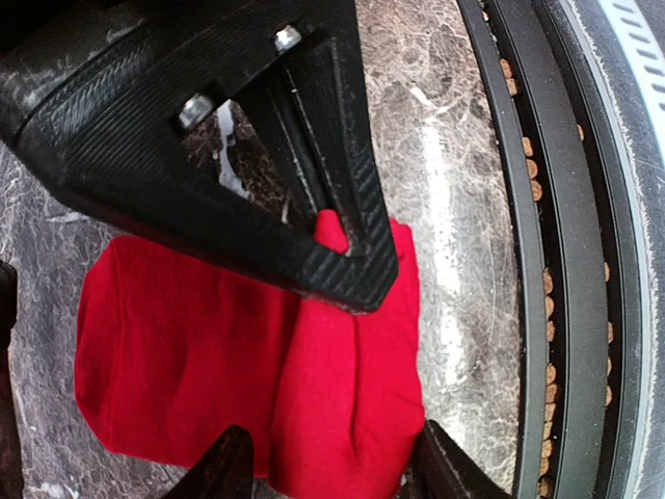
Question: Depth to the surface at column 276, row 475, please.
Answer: Approx. 3.2 inches

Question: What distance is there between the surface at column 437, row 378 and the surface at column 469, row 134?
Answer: Approx. 3.3 inches

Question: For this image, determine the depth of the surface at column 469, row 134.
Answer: Approx. 4.5 inches

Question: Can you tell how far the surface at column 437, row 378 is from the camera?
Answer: Approx. 4.1 inches

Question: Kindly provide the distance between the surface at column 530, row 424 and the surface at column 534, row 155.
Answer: Approx. 3.9 inches

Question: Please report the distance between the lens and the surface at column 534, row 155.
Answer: Approx. 4.6 inches

